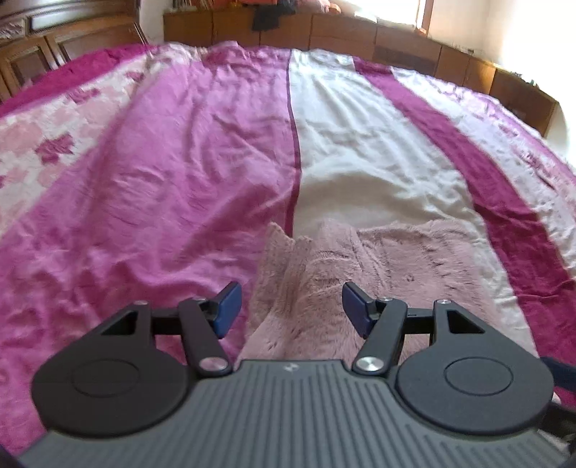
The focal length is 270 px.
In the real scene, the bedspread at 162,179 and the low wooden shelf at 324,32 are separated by 2034 mm, point to point.
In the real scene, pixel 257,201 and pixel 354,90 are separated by 568 mm, point to point.
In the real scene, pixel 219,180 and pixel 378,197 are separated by 207 mm, point to point.
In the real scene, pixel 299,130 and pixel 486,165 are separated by 419 mm, point to point.
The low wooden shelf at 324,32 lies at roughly 1701 mm from the camera.
